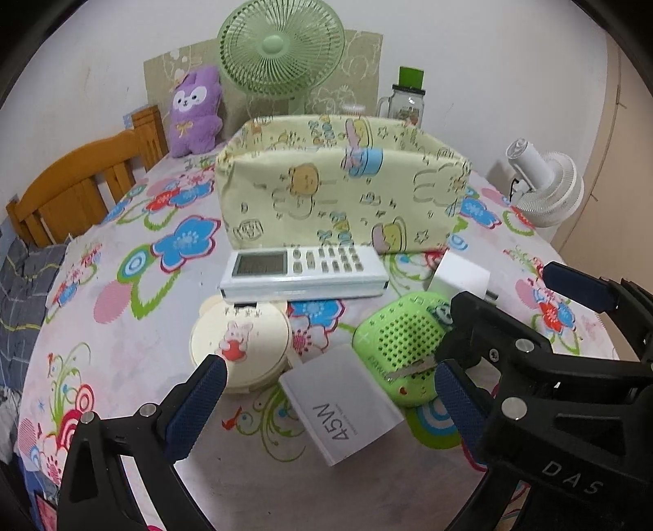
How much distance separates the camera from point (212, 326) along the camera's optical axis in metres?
0.162

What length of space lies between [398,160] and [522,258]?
0.212 meters

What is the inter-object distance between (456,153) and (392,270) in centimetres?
12.2

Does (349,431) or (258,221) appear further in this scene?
(258,221)

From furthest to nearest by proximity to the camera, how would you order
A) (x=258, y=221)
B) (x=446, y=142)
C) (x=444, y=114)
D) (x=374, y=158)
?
(x=446, y=142)
(x=444, y=114)
(x=258, y=221)
(x=374, y=158)

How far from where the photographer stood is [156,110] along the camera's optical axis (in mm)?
394

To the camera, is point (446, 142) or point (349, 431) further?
point (446, 142)

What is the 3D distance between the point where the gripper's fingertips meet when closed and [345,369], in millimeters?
13

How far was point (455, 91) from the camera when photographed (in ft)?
1.558

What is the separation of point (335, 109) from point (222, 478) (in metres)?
0.692

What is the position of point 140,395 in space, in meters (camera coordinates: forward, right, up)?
(0.129, -0.135, -0.078)

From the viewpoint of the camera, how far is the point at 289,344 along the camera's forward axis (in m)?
0.156

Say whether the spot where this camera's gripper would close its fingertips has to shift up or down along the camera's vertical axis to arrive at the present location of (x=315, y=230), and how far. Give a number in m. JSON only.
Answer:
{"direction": "up", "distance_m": 0.077}

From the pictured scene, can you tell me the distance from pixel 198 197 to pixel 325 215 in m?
0.232

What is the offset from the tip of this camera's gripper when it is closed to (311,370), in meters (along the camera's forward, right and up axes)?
(-0.003, -0.009, -0.010)

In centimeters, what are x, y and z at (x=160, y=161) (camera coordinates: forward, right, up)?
(44.5, -40.3, 29.5)

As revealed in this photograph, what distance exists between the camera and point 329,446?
10.1 centimetres

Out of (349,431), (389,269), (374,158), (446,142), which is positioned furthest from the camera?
(446,142)

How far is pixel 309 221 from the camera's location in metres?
0.185

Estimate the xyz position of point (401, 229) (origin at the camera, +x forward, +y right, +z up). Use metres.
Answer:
(0.199, 0.060, 0.047)

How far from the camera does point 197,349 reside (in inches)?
5.87

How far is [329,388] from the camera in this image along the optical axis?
0.398 feet

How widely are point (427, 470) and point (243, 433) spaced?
112 mm

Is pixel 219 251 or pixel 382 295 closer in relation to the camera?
pixel 382 295

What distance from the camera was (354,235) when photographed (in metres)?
0.200

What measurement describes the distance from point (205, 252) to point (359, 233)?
14.9 cm

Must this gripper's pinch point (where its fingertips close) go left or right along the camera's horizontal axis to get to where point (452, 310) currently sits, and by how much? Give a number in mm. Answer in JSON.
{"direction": "right", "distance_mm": 58}
